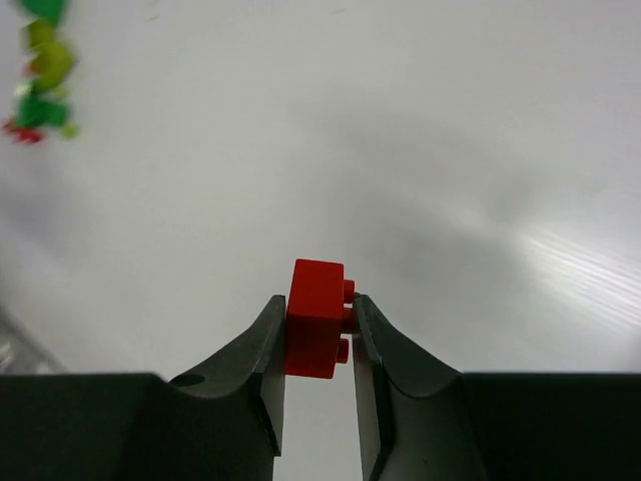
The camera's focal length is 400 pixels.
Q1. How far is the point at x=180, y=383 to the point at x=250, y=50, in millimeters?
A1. ~388 millimeters

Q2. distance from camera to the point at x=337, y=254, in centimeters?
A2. ~36.5 centimeters

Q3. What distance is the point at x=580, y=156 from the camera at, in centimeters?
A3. ~28.4 centimeters

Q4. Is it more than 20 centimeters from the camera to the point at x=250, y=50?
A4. Yes

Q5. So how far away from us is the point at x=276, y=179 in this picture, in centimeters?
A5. ~38.5 centimeters

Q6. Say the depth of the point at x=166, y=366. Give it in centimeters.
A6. ~45.8 centimeters

